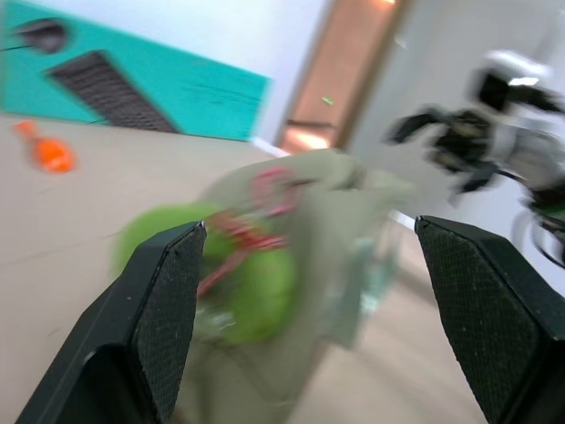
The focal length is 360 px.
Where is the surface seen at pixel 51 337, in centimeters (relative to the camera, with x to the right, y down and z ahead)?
(-15.5, 8.5, 23.6)

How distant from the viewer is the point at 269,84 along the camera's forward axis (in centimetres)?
88.1

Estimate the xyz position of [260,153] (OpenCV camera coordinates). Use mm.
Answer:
(-53, -139, 858)

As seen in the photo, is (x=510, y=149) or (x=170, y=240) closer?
(x=170, y=240)

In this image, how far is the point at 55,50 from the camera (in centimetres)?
52.7

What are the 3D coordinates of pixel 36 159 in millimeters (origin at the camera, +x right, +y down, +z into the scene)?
(-298, -64, 429)

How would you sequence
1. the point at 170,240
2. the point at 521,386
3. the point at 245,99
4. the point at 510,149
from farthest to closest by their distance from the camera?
the point at 245,99, the point at 510,149, the point at 170,240, the point at 521,386

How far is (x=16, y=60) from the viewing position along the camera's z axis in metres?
0.50

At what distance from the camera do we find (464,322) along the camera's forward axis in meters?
0.08

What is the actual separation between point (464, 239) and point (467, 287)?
0.035 feet

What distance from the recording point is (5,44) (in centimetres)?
48.3

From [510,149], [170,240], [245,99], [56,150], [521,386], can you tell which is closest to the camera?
[521,386]

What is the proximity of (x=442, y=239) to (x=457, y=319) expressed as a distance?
0.02 m

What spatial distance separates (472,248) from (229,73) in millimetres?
791

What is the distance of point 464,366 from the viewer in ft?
0.25

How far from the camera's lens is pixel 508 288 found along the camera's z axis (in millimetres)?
64

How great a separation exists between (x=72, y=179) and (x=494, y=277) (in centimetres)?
47.0

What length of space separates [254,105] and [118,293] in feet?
2.80

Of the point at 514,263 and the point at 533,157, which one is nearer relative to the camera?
the point at 514,263

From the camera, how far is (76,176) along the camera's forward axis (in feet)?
1.44

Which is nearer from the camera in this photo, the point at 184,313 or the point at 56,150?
the point at 184,313

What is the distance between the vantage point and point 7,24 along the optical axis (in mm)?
477

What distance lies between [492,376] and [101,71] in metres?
0.68
